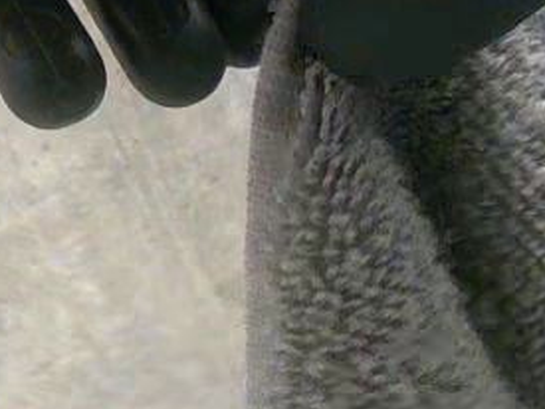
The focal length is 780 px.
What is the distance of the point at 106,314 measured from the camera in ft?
2.294

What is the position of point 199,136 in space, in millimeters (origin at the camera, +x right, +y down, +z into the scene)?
(-68, -64, 719)

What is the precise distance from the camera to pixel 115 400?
708mm

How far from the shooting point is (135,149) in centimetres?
69.8

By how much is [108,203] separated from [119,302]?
0.089 metres

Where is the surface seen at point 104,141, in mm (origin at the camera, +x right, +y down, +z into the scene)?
(-149, -56, 686)

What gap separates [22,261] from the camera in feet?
2.188

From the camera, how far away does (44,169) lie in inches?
26.28

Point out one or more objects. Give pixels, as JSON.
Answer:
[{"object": "towel", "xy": [540, 308]}]

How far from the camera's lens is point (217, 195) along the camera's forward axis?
73.1 cm

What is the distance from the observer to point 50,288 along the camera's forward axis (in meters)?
0.678

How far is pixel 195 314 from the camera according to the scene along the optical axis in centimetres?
73.2
